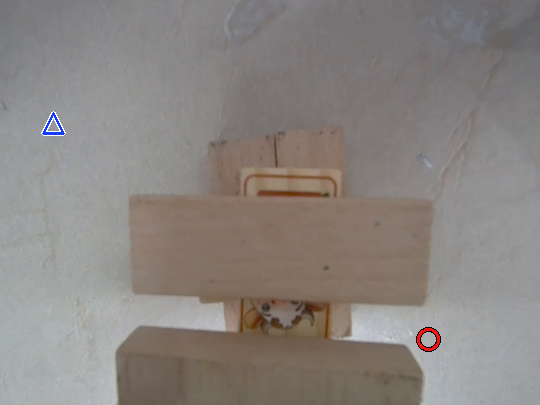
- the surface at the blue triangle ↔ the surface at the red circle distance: 18 centimeters.
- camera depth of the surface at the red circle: 14 centimeters.
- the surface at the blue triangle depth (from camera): 15 centimeters.
